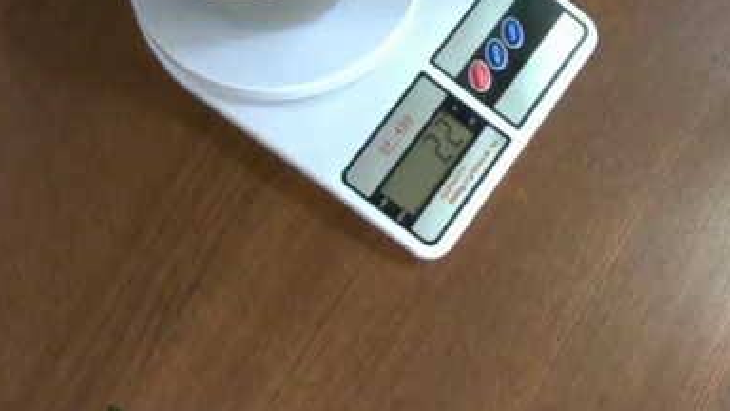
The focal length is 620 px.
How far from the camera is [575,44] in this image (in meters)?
0.31

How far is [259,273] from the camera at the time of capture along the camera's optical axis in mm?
311

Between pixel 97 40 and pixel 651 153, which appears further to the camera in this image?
pixel 97 40

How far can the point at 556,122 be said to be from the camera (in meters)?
0.32

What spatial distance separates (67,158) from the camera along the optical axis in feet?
1.09

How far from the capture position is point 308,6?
0.894 feet

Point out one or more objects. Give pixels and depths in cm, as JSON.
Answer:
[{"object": "scale", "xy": [474, 109], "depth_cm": 30.3}]

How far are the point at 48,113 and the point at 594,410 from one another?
0.31m

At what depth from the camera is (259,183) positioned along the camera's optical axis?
32.2cm

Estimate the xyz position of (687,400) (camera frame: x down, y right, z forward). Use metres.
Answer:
(0.095, 0.158, 0.281)

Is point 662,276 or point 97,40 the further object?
point 97,40

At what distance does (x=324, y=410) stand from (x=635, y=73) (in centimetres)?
23.8

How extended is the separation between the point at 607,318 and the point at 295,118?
0.593ft

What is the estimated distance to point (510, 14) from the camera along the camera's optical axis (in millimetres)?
312

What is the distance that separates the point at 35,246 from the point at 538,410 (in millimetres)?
260

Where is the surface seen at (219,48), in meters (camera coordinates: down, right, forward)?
(-0.071, -0.065, 0.295)

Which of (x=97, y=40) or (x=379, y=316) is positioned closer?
(x=379, y=316)

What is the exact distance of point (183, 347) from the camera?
30.5cm
